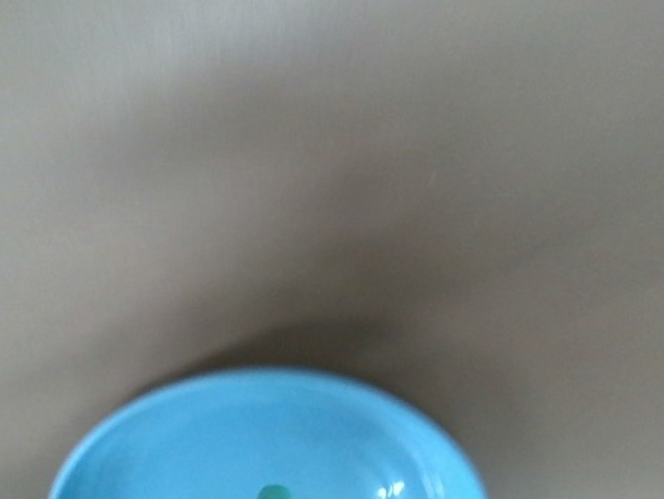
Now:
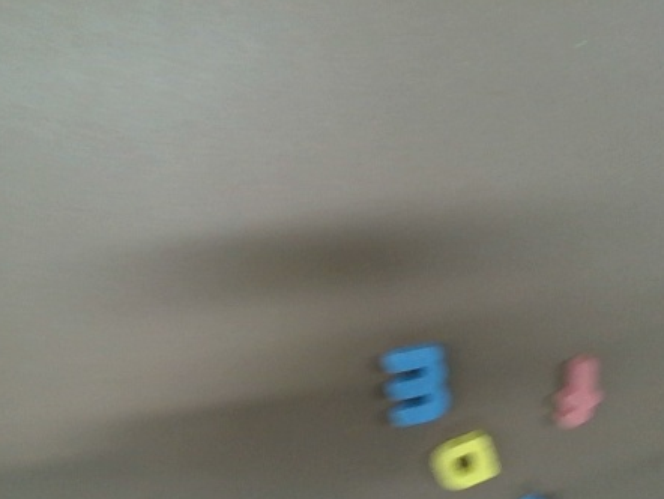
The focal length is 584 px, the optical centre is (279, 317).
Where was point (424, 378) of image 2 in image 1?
out of view
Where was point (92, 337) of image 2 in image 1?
out of view
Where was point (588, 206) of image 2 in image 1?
out of view
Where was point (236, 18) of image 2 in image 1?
out of view
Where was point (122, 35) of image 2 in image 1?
out of view
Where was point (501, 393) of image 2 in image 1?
out of view
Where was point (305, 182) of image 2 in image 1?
out of view
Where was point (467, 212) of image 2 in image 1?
out of view
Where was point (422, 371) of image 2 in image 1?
out of view
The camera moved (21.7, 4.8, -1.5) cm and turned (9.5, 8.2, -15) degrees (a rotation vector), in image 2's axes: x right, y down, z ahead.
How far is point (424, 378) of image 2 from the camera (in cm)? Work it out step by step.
Match in image 1: out of view, so can't triangulate
Depth by eye ≈ 26.8 cm
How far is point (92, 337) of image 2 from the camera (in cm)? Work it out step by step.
Match in image 1: out of view, so can't triangulate
Depth by eye ≈ 26.1 cm
